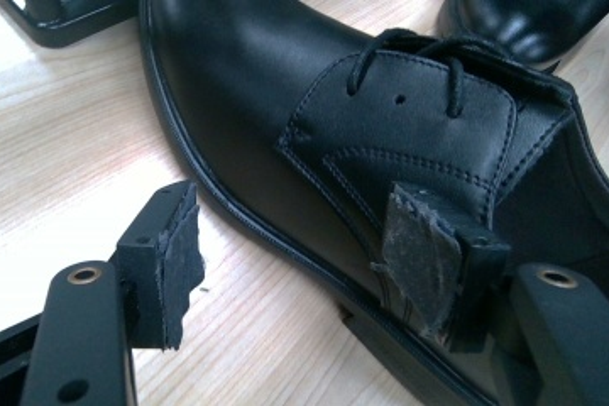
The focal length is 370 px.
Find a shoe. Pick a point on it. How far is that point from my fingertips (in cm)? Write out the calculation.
Where the fingertips would meet: at (288, 209), depth ≈ 11.2 cm
Shoe: at (391, 148), depth ≈ 12.1 cm
Forward = object depth - fingertip depth = 12.1 - 11.2 = 0.9 cm
Right of the fingertips ≈ 3.5 cm
Down from the fingertips ≈ -2.0 cm
Straight-line distance = √(forward² + right² + down²) = √(0.9² + 3.5² + (-2.0)²) = 4.1 cm
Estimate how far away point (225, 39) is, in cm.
16.4
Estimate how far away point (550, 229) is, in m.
0.135
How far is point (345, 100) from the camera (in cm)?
13.1
